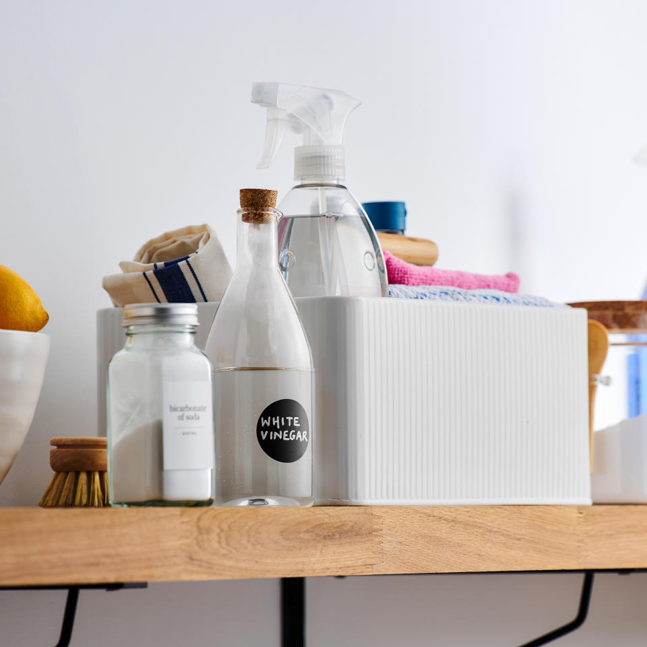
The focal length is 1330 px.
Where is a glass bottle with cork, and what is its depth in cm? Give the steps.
Location: (262, 372)
Edges: (254, 189), (267, 504)
Size in pixels = √((267 - 254)² + (504 - 189)²) = 315 px
Real size ≈ 21.4 cm
Distance from the camera = focal length × real size / size in pixels = 1330 × 21.4 / 315 = 90.4 cm
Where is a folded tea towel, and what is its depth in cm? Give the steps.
Location: (470, 296)
Edges: (389, 290), (568, 306)
Size in pixels = √((568 - 389)² + (306 - 290)²) = 180 px
Real size ≈ 13.7 cm
Distance from the camera = focal length × real size / size in pixels = 1330 × 13.7 / 180 = 101.2 cm
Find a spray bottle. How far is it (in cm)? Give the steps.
Location: (320, 196)
Edges: (294, 85), (344, 295)
Size in pixels = √((344 - 294)² + (295 - 85)²) = 216 px
Real size ≈ 16.1 cm
Distance from the camera = focal length × real size / size in pixels = 1330 × 16.1 / 216 = 99.1 cm
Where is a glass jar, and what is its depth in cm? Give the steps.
Location: (160, 410)
Edges: (160, 303), (162, 503)
Size in pixels = √((162 - 160)² + (503 - 303)²) = 200 px
Real size ≈ 12.9 cm
Distance from the camera = focal length × real size / size in pixels = 1330 × 12.9 / 200 = 85.8 cm
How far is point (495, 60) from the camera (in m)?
1.396
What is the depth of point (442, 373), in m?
0.963
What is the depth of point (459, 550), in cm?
92.0
